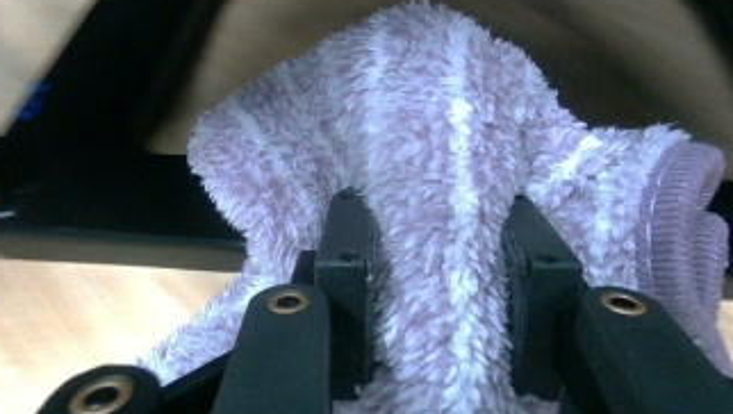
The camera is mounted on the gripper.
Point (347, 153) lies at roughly 103 millimetres from the camera.
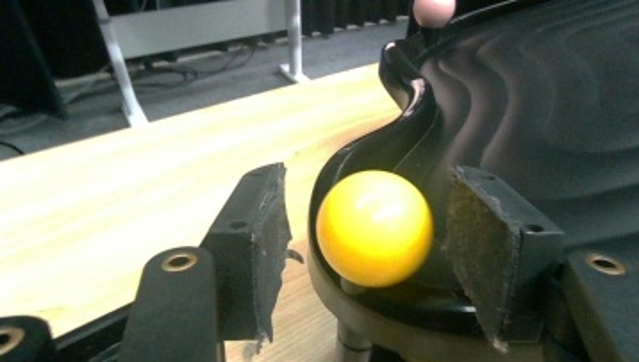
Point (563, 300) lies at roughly 61 millimetres from the camera.
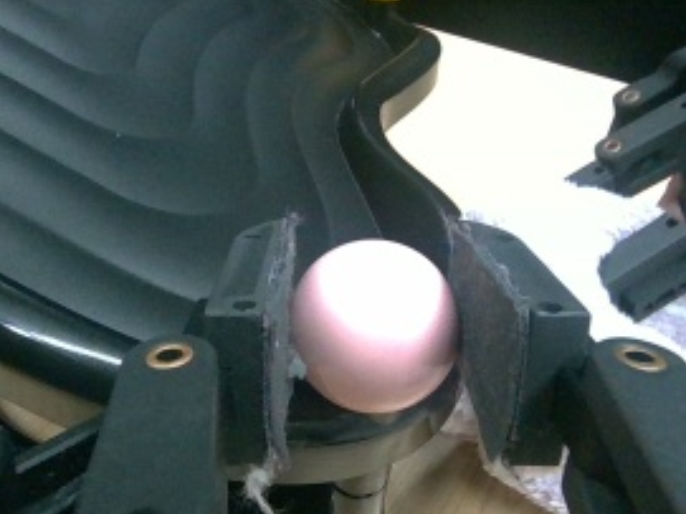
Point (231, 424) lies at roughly 75 millimetres from the camera.
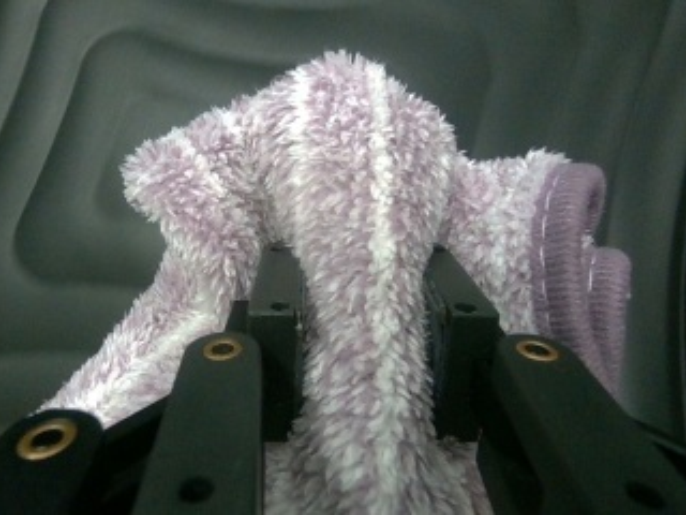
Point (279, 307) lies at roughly 79 millimetres from the camera.
